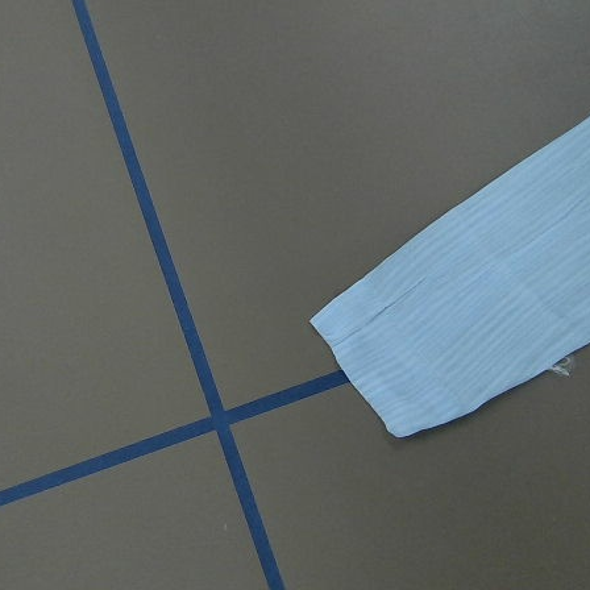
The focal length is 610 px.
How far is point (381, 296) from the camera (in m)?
0.430
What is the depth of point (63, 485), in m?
0.436
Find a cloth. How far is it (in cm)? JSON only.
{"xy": [522, 277], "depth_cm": 42.1}
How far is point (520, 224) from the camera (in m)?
0.427
